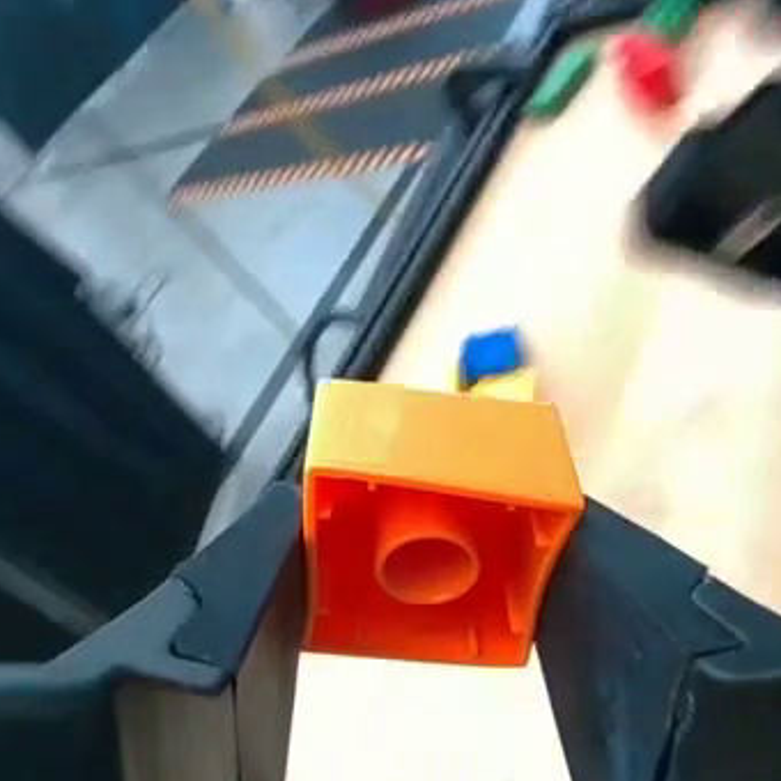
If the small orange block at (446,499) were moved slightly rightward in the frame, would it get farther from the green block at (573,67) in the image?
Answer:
no
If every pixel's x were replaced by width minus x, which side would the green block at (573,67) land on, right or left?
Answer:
left
